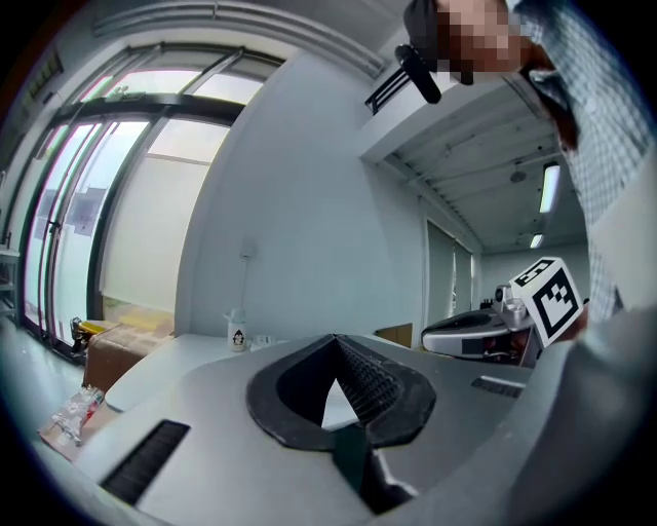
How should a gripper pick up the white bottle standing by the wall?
Grip it gently around the middle and keep it upright.
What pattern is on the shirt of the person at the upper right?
A checked pattern
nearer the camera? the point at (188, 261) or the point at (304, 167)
the point at (188, 261)
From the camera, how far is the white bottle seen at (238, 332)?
56.7 centimeters
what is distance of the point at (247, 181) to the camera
85.9 centimeters
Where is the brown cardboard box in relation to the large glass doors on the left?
The brown box is in front of the glass doors, near their lower right side.
